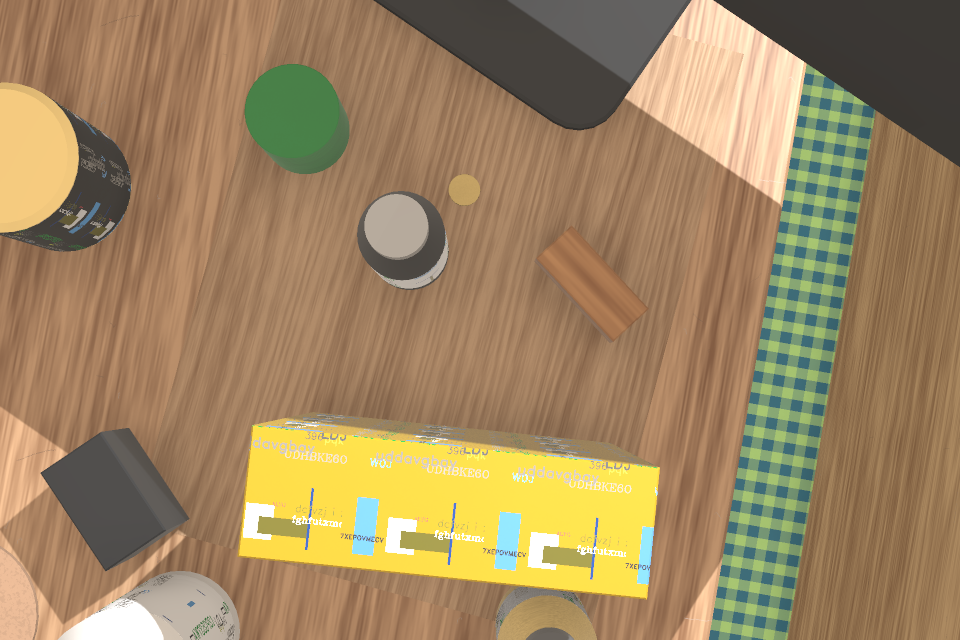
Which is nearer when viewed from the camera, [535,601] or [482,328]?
[535,601]

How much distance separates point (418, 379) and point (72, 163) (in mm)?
223

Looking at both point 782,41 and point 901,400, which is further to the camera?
point 901,400

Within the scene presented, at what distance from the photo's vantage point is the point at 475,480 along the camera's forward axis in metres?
0.555

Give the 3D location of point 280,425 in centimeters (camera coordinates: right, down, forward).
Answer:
(-8.5, 4.5, 57.9)

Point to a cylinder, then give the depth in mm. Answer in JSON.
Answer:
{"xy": [297, 118], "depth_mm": 714}

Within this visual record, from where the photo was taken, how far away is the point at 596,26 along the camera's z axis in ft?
2.508

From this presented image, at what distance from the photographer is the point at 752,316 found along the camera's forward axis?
2.520ft

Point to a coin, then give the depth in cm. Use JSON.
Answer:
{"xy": [464, 190], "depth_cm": 76.8}

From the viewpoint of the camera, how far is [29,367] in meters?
0.766

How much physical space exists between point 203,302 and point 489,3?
23.4 centimetres

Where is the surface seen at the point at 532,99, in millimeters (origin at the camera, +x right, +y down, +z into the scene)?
(30, -124, 763)

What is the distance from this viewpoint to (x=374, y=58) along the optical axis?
77.3 cm

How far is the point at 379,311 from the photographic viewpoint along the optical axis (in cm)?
76.7

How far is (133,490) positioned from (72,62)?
0.251m

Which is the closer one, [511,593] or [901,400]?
[511,593]

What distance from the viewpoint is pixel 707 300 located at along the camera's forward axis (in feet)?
2.521

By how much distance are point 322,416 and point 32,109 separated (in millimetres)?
212

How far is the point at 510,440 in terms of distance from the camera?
66.3 cm
